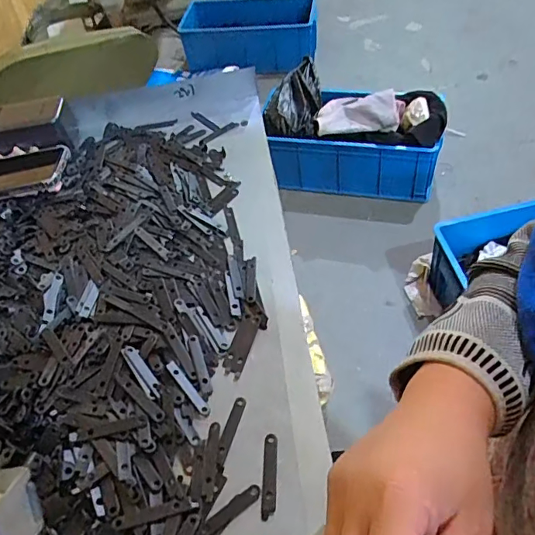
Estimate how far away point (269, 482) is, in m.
0.326
